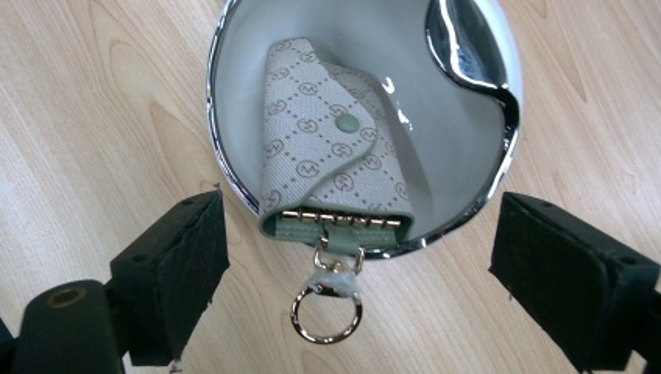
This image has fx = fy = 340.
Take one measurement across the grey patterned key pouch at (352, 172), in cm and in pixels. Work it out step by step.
Physical span ≈ 5.8 cm
Endpoints: (264, 169), (401, 175)
Span in the image = √((401 - 264)² + (175 - 169)²) = 137 px
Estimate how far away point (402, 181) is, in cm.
14.6
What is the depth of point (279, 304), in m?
0.215
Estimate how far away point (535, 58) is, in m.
0.252
